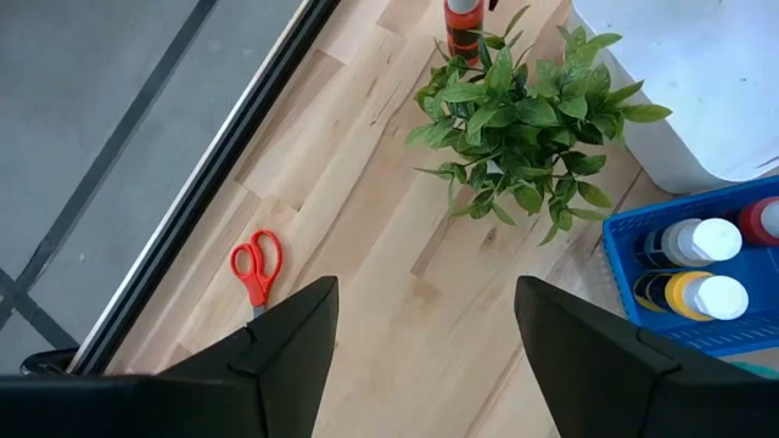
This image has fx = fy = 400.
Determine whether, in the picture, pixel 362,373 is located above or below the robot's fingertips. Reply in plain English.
In the picture, pixel 362,373 is below the robot's fingertips.
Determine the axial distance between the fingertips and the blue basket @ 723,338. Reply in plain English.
The along-axis distance from the fingertips to the blue basket @ 723,338 works out to 0.149 m.
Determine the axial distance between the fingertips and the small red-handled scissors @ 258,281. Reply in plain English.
The along-axis distance from the fingertips to the small red-handled scissors @ 258,281 works out to 0.262 m.
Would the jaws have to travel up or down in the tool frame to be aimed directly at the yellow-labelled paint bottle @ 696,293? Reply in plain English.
In gripper coordinates, pointing straight at the yellow-labelled paint bottle @ 696,293 requires the gripper to move down.
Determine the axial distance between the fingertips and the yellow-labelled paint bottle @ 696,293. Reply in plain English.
The along-axis distance from the fingertips to the yellow-labelled paint bottle @ 696,293 works out to 0.119 m.
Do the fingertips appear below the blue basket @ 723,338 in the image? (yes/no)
No.
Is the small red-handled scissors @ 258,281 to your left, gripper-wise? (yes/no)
Yes.
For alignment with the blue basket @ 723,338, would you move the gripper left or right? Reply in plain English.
Relative to my fingers, the blue basket @ 723,338 is on my right.
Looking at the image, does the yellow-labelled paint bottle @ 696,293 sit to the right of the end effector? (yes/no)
Yes.
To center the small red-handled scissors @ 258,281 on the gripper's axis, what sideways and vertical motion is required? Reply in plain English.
The in-plane displacement from the gripper axis to the small red-handled scissors @ 258,281 amounts to 0.149 m left and 0.139 m down.
